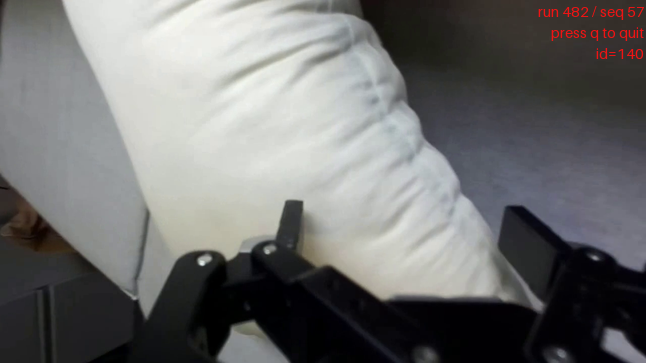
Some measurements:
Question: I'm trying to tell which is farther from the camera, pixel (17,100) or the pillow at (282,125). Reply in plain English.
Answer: Pixel (17,100) is further.

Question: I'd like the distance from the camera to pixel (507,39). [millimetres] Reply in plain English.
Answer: Maybe 253 millimeters.

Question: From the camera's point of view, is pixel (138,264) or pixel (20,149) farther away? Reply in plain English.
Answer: That would be pixel (20,149).

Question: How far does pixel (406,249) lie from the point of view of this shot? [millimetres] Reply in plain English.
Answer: Depth: 157 millimeters.

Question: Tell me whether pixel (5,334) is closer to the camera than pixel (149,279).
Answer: No

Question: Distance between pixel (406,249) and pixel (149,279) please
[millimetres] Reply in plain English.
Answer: About 522 millimeters.

